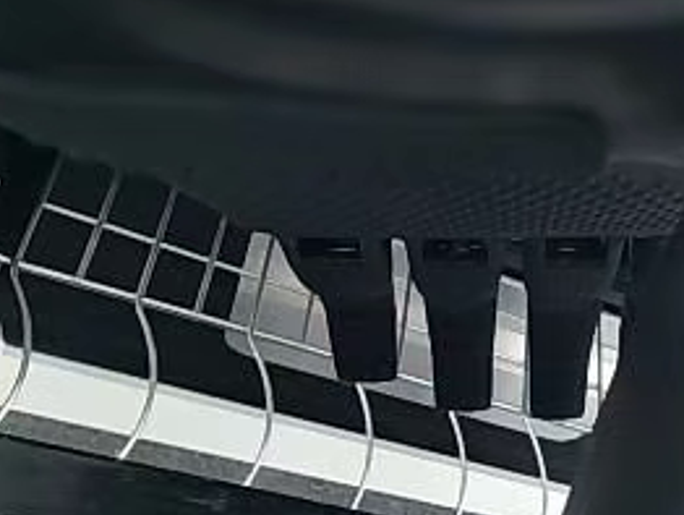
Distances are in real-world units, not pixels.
Prompt: Distance, the point at (278, 199) to the point at (272, 150)? A rough figure will do.
Response: 11 millimetres

Prompt: What's the distance from my viewpoint to the point at (604, 490)?
(A) 64 millimetres
(B) 36 millimetres
Response: A

Prompt: Need depth of the point at (633, 422) from the camera.
(A) 17 millimetres
(B) 61 millimetres
(C) 117 millimetres
(D) 32 millimetres
Response: B

Prompt: Checking: how far is the point at (578, 495) from my camera right now?
(A) 69 millimetres
(B) 134 millimetres
(C) 503 millimetres
(D) 260 millimetres
Response: A

